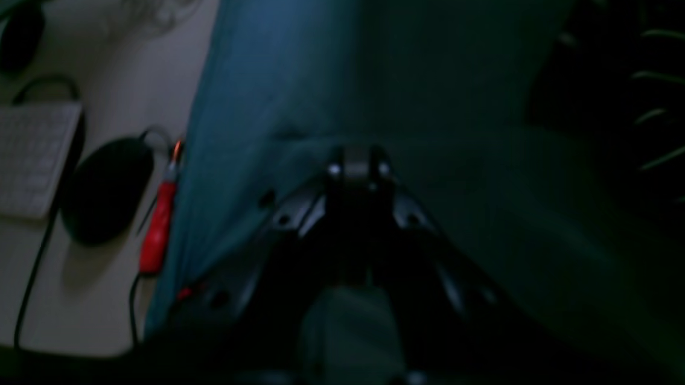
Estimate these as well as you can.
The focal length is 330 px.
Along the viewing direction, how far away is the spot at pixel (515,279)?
8.3 in
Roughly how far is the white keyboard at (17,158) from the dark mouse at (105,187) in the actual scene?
6.1 in
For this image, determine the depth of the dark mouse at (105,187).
12.4 in
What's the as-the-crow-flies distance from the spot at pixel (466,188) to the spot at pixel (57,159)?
16.1 in
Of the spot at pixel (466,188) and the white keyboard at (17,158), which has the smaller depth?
the spot at pixel (466,188)
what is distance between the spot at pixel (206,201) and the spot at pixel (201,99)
4.5 in
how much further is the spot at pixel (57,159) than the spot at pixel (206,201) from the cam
2.2 in
